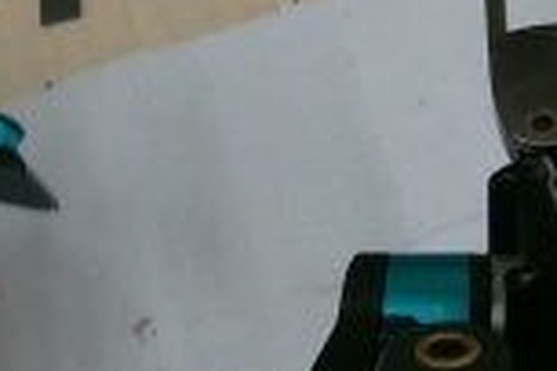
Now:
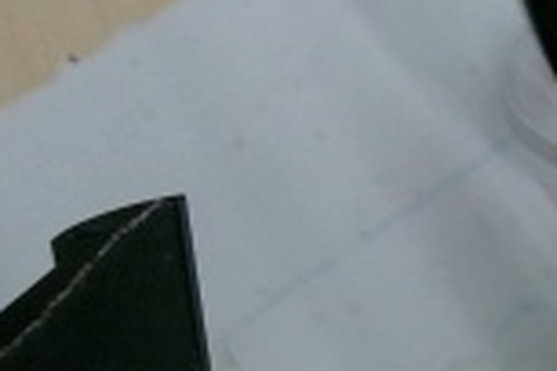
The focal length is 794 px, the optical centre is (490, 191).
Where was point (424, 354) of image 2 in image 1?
hidden
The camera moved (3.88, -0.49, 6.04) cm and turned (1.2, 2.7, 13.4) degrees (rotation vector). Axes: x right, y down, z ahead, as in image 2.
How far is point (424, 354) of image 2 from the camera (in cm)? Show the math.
In image 1: hidden, so can't triangulate
Depth by eye ≈ 25.7 cm
